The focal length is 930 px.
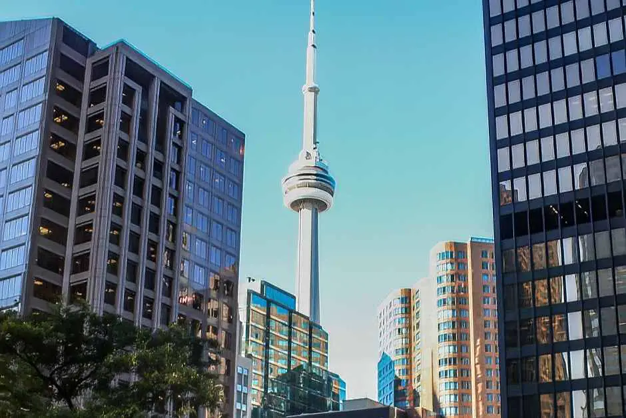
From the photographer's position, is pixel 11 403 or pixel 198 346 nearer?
pixel 11 403

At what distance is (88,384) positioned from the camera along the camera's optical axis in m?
55.0

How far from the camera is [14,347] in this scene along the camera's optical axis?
5234cm

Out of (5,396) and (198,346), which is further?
(198,346)

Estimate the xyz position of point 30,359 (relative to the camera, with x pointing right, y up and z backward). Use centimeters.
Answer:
(-1612, -858, -5284)

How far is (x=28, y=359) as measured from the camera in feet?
173

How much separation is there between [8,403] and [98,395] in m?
5.89

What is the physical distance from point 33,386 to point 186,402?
860cm

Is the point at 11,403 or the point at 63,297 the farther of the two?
the point at 63,297

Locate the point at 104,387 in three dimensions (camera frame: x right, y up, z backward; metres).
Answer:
(-12.13, -10.33, -53.84)

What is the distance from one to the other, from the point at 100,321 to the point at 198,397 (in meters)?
7.92

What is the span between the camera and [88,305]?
189 feet

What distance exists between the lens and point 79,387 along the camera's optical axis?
5472 centimetres

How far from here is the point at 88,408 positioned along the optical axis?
51.4m

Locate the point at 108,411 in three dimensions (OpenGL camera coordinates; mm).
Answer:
(-11192, -11101, -50812)

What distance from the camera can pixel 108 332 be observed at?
56.8 meters

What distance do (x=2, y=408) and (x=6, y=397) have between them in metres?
1.02

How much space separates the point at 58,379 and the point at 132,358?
204 inches

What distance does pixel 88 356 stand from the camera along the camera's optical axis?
54.4m

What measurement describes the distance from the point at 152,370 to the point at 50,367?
19.6 feet

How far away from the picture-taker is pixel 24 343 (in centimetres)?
5238
